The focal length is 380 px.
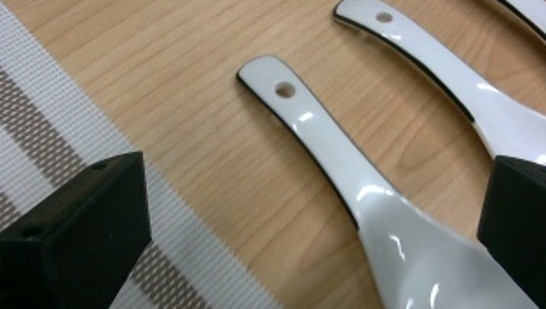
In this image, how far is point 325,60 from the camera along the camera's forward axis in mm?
146

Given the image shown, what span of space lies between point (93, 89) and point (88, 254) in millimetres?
78

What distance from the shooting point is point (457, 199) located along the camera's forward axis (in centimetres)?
13.2

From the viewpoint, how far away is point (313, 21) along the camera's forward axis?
0.498 ft

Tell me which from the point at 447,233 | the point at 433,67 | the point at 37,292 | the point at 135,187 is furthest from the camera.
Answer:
the point at 433,67

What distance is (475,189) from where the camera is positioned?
134 mm

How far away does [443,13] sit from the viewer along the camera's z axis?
0.161 metres

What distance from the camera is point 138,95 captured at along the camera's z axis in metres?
0.132

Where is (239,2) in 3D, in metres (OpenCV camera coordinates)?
(-0.013, -0.060, 0.151)

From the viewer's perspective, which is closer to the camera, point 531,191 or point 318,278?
point 531,191

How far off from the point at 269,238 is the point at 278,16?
87 millimetres

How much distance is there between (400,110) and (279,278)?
76 millimetres

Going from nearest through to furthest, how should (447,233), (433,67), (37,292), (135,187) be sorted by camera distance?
(37,292)
(135,187)
(447,233)
(433,67)

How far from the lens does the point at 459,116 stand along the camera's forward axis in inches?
5.66

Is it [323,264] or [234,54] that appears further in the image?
[234,54]

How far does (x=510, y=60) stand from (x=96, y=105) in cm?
16.3

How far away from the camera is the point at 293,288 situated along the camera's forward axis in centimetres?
11.5

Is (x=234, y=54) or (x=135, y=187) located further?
(x=234, y=54)

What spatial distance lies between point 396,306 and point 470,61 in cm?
10.4

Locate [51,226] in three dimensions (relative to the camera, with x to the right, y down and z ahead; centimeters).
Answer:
(-3.6, 1.2, 6.2)

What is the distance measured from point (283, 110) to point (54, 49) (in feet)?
0.275

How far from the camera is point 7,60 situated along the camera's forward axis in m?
0.131

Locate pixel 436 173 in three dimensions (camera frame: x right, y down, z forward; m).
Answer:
(0.059, 0.007, 0.134)
